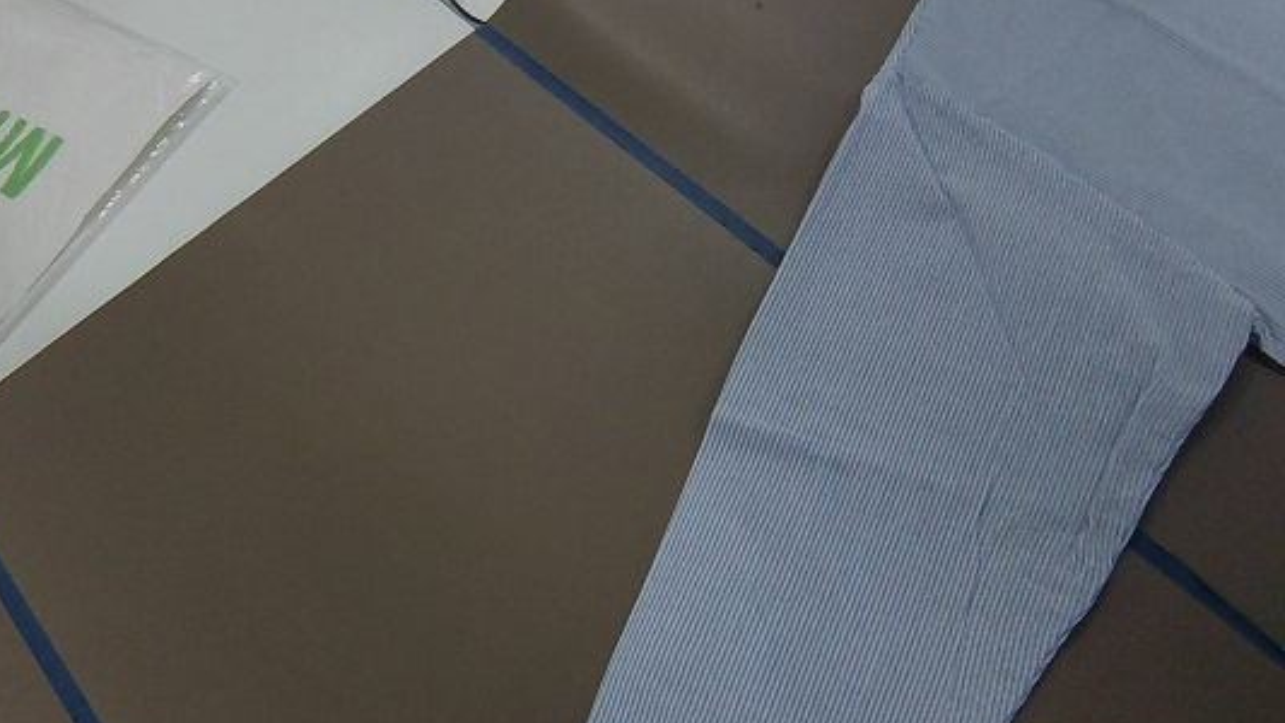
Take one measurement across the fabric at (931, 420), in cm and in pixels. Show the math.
Real size ≈ 18.7 cm
Edge pixels: (751, 333), (1137, 521)
Size in pixels = √((1137 − 751)² + (521 − 333)²) = 429 px
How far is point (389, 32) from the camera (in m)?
0.84
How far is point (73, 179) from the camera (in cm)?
82.4
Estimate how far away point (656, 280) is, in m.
0.58
